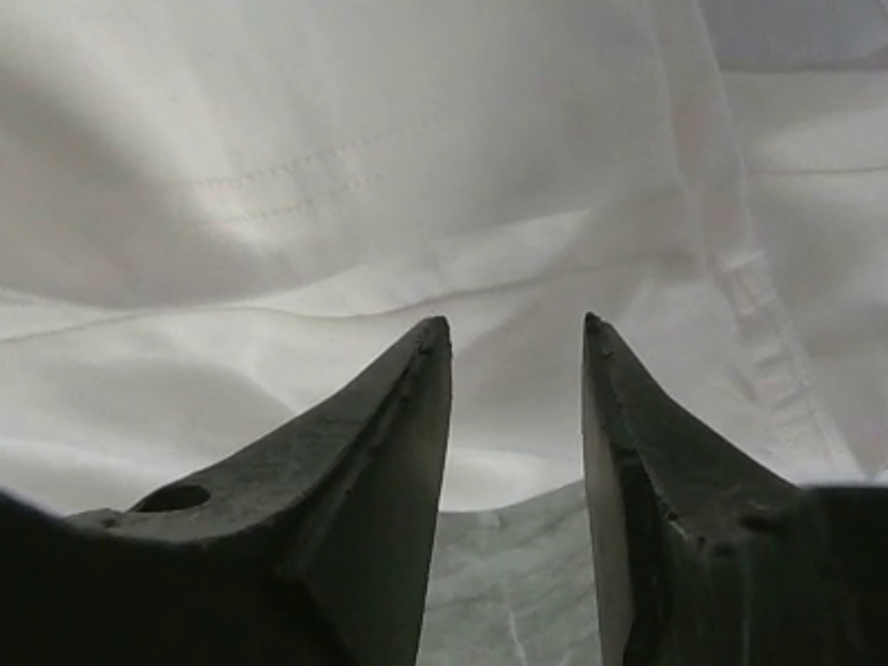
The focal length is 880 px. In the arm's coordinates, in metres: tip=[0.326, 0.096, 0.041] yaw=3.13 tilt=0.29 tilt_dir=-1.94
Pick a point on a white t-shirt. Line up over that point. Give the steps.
White t-shirt: at (239, 61)
Spot straight below the gripper: (506, 264)
Gap right in the image ≈ -0.042 m
Gap up in the image ≈ 0.044 m
Image right, in the arm's axes = (cos(yaw), sin(yaw)) = (cos(3.13), sin(3.13)) = (-1.000, 0.012)
Image up, in the arm's axes = (-sin(yaw), cos(yaw)) = (-0.012, -1.000)
Move = gap right · image right + gap up · image up = -0.042 · (-1.000, 0.012) + 0.044 · (-0.012, -1.000) = (0.041, -0.045) m
New position = tip + move = (0.326, 0.096) + (0.041, -0.045) = (0.367, 0.051) m
Distance to move = √(0.041² + (-0.045)²) = 0.061 m
Lined up already (within 0.02 m)? 0.061 ≥ 0.02, so no
